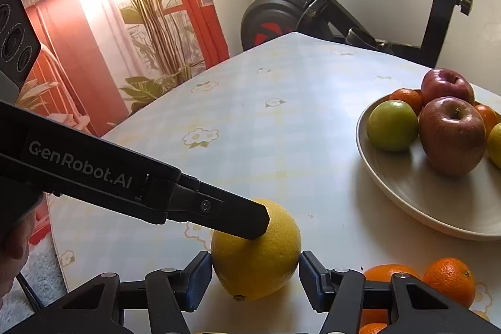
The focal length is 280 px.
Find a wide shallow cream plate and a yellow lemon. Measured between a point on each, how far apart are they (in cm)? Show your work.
Wide shallow cream plate: pixel (488, 203), depth ~ 17.2 cm
Yellow lemon: pixel (252, 269), depth ~ 12.5 cm
Offset in the image plane ~ 19.7 cm
Depth offset = 17.2 - 12.5 = 4.7 cm
Total distance = sqrt(offset in the image plane**2 + depth offset**2) = sqrt(19.7**2 + 4.7**2) = 20.3 cm
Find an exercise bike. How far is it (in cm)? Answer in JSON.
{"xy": [294, 3], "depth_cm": 78.9}
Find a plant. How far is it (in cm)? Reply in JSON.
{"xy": [163, 52], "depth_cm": 69.3}
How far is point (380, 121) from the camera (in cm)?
21.7
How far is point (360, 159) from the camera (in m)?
0.244
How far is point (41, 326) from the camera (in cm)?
5.0
